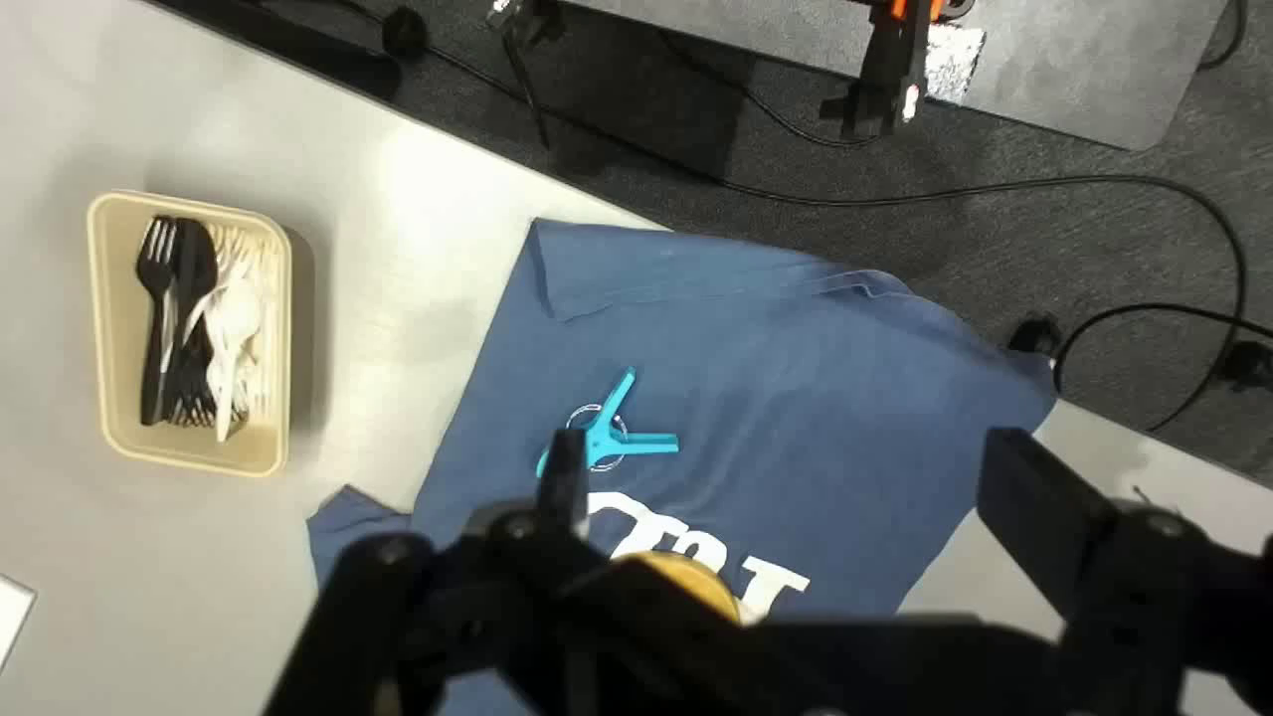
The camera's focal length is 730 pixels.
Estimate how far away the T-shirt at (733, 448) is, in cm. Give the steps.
Physical size: about 29.1 cm
Edge pixels: (706, 565), (780, 250)
Size in the image = sqrt((780 - 706)^2 + (565 - 250)^2) = 324 px
Depth = focal length * physical size / size in the image = 730 * 29.1 / 324 = 65.6 cm
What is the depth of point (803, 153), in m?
1.301
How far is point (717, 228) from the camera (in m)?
1.352
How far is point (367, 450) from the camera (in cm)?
65.3
